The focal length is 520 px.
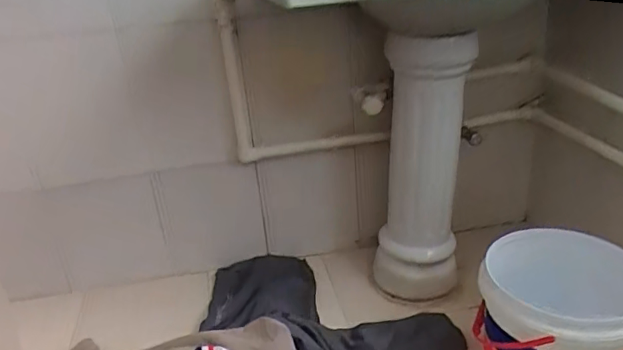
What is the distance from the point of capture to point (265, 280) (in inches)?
50.17

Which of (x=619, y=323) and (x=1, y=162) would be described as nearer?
(x=619, y=323)

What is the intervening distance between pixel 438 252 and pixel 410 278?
0.099m

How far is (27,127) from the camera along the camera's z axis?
128.1 centimetres

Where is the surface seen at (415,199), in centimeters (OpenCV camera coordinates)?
(24.0, 5.6, 120.9)

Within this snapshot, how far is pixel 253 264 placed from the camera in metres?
1.315

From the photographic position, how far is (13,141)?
1.311 m

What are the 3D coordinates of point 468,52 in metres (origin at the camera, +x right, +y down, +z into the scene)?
(0.292, -0.229, 0.975)

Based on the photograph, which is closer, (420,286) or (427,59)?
(427,59)

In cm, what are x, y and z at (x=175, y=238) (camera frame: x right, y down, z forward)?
(-39.8, 18.7, 153.0)

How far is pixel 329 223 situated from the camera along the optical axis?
141.8cm

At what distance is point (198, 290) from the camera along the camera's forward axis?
4.446 feet

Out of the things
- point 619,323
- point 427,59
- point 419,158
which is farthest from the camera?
point 419,158

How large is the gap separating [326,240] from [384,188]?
24.7cm

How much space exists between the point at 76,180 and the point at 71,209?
0.496ft

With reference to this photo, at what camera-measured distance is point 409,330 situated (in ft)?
3.637

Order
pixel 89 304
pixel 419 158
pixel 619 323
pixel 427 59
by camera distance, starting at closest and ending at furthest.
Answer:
pixel 619 323, pixel 427 59, pixel 419 158, pixel 89 304

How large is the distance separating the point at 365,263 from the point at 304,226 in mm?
195

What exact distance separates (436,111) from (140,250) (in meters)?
1.002

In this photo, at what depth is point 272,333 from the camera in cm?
98.9

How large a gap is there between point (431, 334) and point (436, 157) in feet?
1.220

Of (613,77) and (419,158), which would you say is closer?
(419,158)

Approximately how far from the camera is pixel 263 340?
3.225 feet
